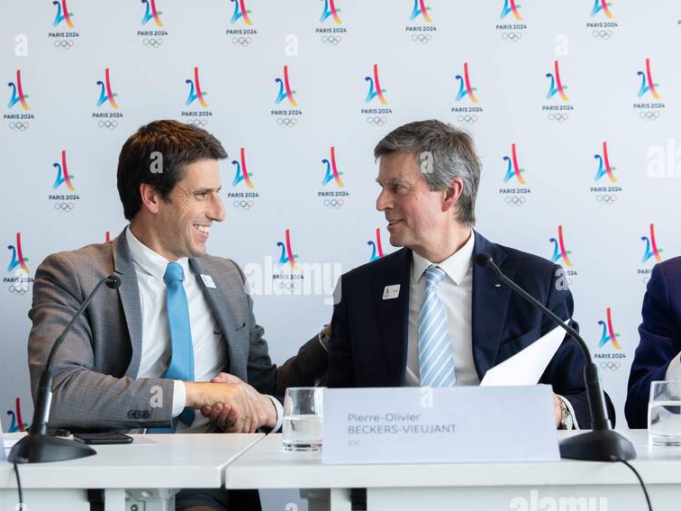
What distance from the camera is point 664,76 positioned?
3.16 m

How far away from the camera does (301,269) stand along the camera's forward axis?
3.12 metres

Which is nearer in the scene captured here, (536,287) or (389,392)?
(389,392)

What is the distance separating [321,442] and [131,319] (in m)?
1.07

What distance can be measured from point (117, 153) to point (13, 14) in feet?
1.88

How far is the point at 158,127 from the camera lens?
2691 millimetres

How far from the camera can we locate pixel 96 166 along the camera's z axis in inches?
123

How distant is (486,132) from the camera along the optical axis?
3.15m

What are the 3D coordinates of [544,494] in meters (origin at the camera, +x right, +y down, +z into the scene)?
(0.27, 0.32, 1.27)

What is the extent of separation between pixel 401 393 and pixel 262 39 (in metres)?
2.09

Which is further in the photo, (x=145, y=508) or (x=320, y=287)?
(x=320, y=287)

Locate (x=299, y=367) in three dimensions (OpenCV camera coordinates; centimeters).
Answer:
(-12, 32, 271)

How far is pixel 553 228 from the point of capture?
313 centimetres

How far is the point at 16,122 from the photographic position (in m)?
3.14

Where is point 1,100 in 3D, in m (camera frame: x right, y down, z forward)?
(-1.12, -0.51, 3.14)

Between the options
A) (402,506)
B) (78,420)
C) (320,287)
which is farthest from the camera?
(320,287)

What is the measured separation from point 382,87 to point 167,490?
6.78 feet

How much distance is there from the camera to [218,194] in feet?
9.92

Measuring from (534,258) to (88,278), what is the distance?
114cm

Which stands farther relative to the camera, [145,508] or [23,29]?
[23,29]

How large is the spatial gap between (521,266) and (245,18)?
1339mm

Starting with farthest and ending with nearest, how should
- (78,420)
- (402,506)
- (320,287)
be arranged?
(320,287)
(78,420)
(402,506)

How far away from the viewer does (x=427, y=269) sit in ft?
7.97
